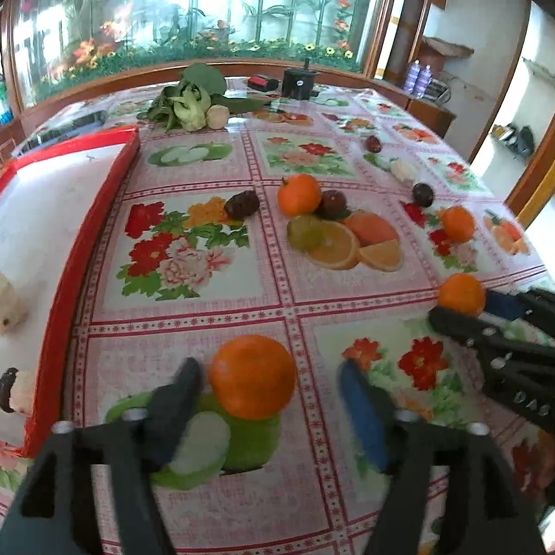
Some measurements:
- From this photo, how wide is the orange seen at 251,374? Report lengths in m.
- Approximately 0.036 m
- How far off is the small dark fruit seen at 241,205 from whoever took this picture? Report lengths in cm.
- Approximately 17.4 cm
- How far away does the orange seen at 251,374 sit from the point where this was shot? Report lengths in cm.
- Approximately 9.9 cm
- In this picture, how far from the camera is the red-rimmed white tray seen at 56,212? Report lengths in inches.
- Approximately 6.7 in
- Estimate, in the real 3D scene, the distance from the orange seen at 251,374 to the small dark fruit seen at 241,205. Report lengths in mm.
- Approximately 120 mm
